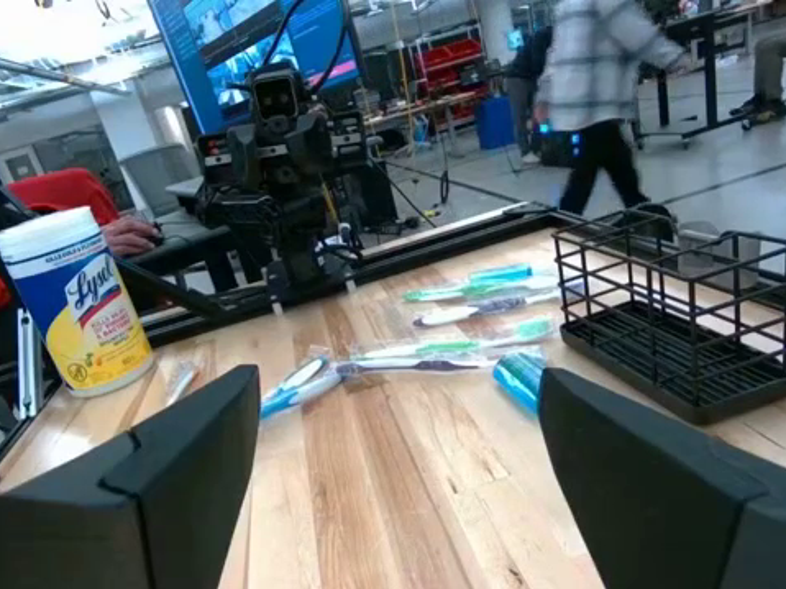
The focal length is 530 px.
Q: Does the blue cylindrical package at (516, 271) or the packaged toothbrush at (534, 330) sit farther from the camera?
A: Farther: the blue cylindrical package
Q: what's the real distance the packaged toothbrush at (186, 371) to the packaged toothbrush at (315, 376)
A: approx 18.7 centimetres
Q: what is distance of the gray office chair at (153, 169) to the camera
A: I'd say 273.6 centimetres.
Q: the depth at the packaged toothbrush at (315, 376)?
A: Roughly 53.4 centimetres.
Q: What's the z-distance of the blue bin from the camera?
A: 556.5 centimetres from the camera.
